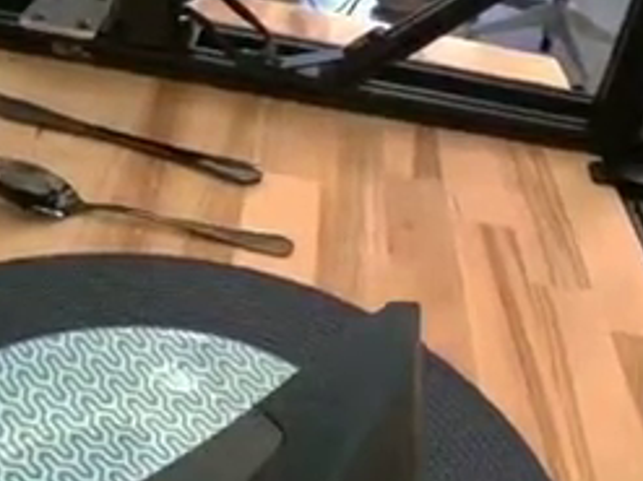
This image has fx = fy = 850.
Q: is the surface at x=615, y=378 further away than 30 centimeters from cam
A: Yes
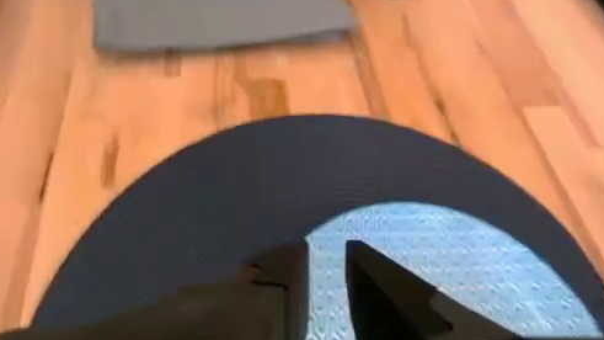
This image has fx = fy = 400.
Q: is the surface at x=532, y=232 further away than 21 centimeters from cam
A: Yes
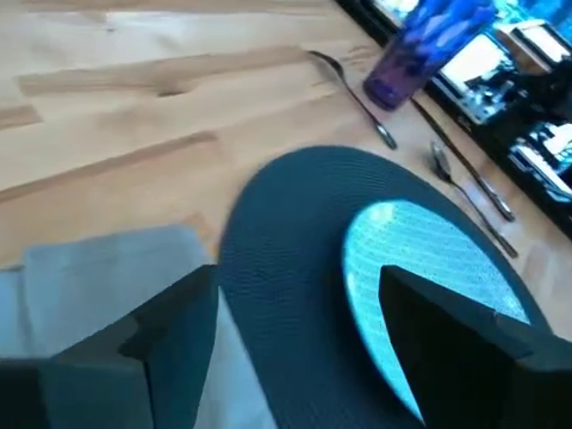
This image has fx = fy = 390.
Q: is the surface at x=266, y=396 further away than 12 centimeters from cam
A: Yes
